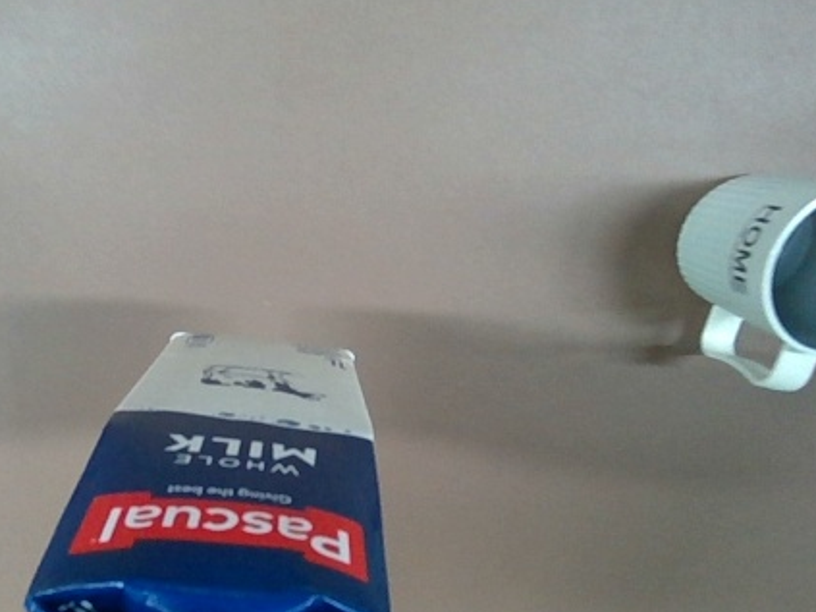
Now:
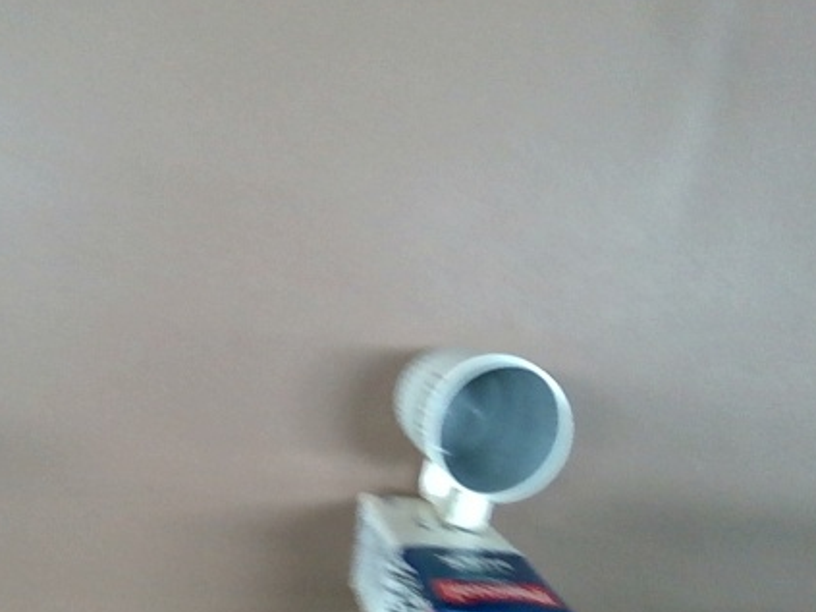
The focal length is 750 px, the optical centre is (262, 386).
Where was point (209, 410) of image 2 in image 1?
[455, 268]
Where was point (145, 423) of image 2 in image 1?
[382, 288]
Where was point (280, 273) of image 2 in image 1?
[543, 96]
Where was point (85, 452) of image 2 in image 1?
[315, 325]
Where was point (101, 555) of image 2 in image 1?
hidden
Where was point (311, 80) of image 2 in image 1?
out of view
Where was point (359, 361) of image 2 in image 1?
[636, 199]
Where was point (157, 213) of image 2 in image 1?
[392, 33]
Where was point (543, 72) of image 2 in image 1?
out of view
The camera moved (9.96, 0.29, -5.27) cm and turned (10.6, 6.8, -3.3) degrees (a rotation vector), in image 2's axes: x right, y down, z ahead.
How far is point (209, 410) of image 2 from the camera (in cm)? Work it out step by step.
Match in image 1: (455, 268)
Lens distortion: small
With the camera's turn undone = (455, 268) rotated by (-10.6, -6.8, 3.3) degrees = (363, 417)
Parallax in x = 363 - 209 = 154 px
Pixels from centre = 363 - 262 = 101 px
Depth = (focal length * move right - pixels from centre * move ahead) / parallax = (750 * 9.96 - 101 * (-5.27)) / 154 = (7470 - (-532.27)) / 154 = 8002.27 / 154 = 52.0 cm
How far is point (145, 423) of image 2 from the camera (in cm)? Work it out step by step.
Match in image 1: (382, 288)
Lens distortion: small
With the camera's turn undone = (382, 288) rotated by (-10.6, -6.8, 3.3) degrees = (293, 432)
Parallax in x = 293 - 145 = 148 px
Pixels from centre = 293 - 262 = 31 px
Depth = (focal length * move right - pixels from centre * move ahead) / parallax = (750 * 9.96 - 31 * (-5.27)) / 148 = (7470 - (-163.37)) / 148 = 7633.37 / 148 = 51.6 cm
